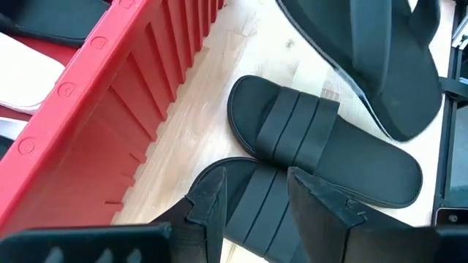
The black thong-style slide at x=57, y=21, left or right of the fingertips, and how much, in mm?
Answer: 260mm left.
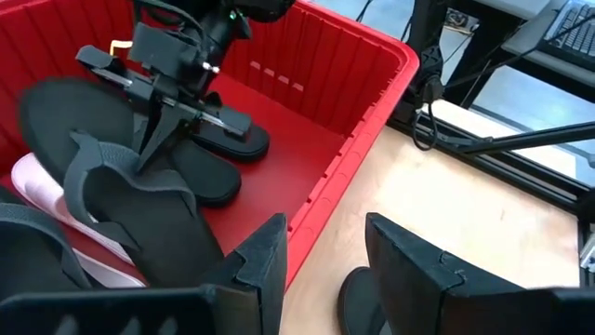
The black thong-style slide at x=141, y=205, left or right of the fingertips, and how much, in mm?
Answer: 164mm left.
